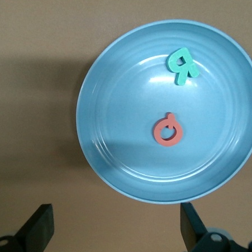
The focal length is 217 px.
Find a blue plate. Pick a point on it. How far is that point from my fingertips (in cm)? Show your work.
Where the fingertips would meet: pixel (117, 205), depth ≈ 16.4 cm
Blue plate: pixel (119, 114), depth ≈ 24.0 cm
Forward = object depth − fingertip depth = 24.0 − 16.4 = 7.6 cm
Right of the fingertips ≈ -0.3 cm
Down from the fingertips ≈ -7.3 cm
Distance = √(forward² + right² + down²) = √(7.6² + (-0.3)² + (-7.3)²) = 10.5 cm
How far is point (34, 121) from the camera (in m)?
0.243
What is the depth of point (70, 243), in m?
0.290
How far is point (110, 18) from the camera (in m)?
0.218
